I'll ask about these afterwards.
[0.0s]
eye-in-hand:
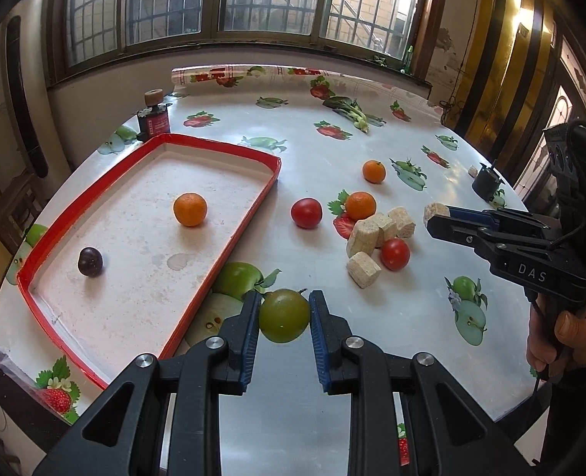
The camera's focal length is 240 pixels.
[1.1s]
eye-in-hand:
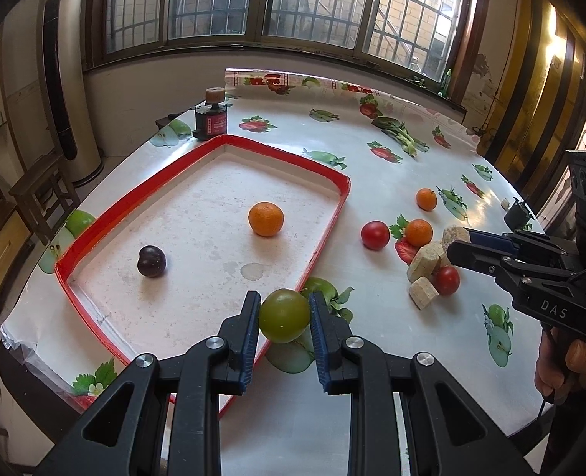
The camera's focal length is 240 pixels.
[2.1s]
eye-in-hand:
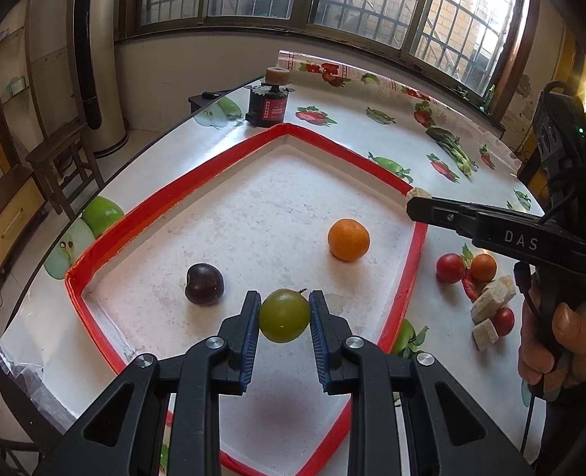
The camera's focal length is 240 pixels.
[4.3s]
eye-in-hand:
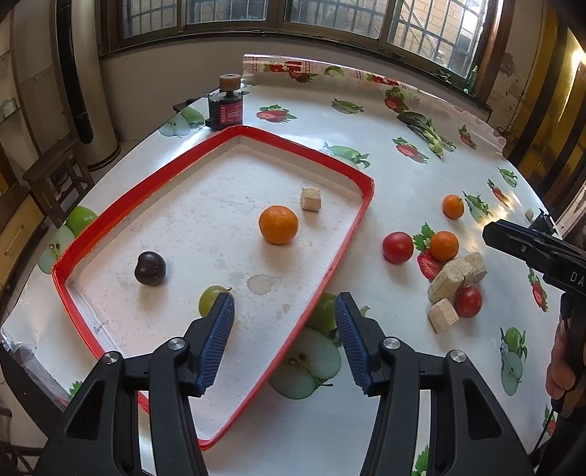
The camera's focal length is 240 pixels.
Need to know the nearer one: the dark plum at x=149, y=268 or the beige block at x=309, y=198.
the dark plum
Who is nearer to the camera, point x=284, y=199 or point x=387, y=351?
point x=387, y=351
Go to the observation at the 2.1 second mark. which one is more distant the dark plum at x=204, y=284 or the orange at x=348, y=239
the orange
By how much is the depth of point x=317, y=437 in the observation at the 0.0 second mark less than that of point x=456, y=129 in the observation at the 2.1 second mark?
397 mm
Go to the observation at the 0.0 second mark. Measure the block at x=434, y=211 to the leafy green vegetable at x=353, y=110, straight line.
approx. 432 mm
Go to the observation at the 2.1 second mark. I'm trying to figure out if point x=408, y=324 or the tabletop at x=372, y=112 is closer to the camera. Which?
point x=408, y=324
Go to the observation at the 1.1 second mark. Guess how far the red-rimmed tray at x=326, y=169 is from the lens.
approx. 301 mm
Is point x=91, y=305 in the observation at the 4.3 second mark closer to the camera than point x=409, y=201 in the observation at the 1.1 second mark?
yep
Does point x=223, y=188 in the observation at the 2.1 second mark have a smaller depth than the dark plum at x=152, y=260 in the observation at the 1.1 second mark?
nope
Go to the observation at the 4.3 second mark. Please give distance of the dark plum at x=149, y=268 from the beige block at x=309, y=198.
approx. 162 mm
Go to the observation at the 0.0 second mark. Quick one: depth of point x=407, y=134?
approx. 531 mm
